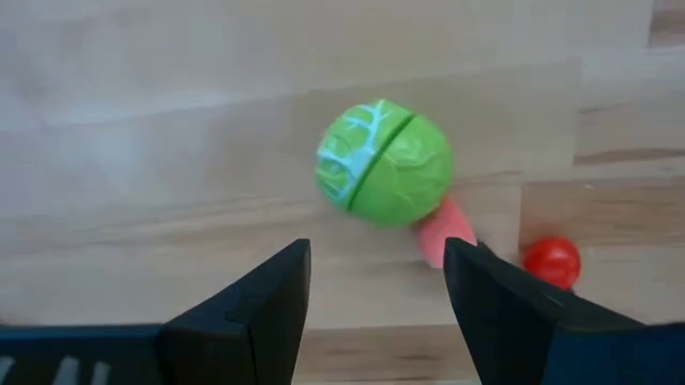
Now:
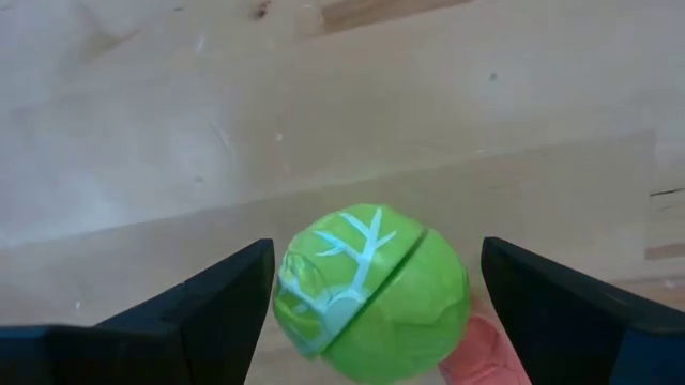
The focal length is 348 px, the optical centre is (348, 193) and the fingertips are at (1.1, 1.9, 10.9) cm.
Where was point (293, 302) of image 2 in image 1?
[329, 166]
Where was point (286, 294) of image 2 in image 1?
[323, 162]
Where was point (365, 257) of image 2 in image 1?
[373, 125]
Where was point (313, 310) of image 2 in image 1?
[342, 166]
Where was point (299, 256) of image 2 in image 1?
[331, 136]
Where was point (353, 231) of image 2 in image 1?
[365, 111]
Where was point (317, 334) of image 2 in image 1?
[346, 182]
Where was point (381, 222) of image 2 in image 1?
[382, 105]
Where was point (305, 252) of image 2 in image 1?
[335, 132]
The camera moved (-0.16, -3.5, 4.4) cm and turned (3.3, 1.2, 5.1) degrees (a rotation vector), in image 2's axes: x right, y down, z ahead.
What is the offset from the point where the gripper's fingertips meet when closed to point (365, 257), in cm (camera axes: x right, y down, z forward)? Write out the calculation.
Match in image 1: (373, 125)
Lens distortion: small
Corrected for the turn = (373, 125) rotated by (-3.3, -1.2, -5.1) degrees = (360, 144)
Parallax in y = 144 − 257 = -113 px
Pixels from centre = 144 − 193 = -49 px
Depth = (focal length × move down − pixels from centre × move ahead) / parallax = (348 × (-3.5) − (-49) × 4.4) / (-113) = (-1218 − (-215.6)) / (-113) = -1002.4 / (-113) = 8.9 cm
Right of the camera = (x − centre x) × depth / focal length = (365 − 348) × 8.9 / 348 = 0.4 cm
Down from the camera = (y − centre y) × depth / focal length = (257 − 193) × 8.9 / 348 = 1.6 cm
From the fingertips = (right, down, depth) − fingertips = (0.4, 1.6, 8.9) − (1.1, 1.9, 10.9) = (-0.7, -0.3, -2.0) cm
Between the fingers? yes
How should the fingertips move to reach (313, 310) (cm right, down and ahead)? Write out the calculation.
Match in image 1: (342, 166)
Lens distortion: small
Corrected for the turn = (342, 166) rotated by (-3.3, -1.2, -5.1) degrees = (333, 187)
Parallax in y = 187 − 310 = -123 px
Pixels from centre = 187 − 193 = -6 px
Depth = (focal length × move down − pixels from centre × move ahead) / parallax = (348 × (-3.5) − (-6) × 4.4) / (-123) = (-1218 − (-26.4)) / (-123) = -1191.6 / (-123) = 9.7 cm
Right of the camera = (x − centre x) × depth / focal length = (313 − 348) × 9.7 / 348 = -1.0 cm
Down from the camera = (y − centre y) × depth / focal length = (310 − 193) × 9.7 / 348 = 3.3 cm
From the fingertips = (right, down, depth) − fingertips = (-1.0, 3.3, 9.7) − (1.1, 1.9, 10.9) = (-2.1, 1.4, -1.2) cm
Between the fingers? maybe
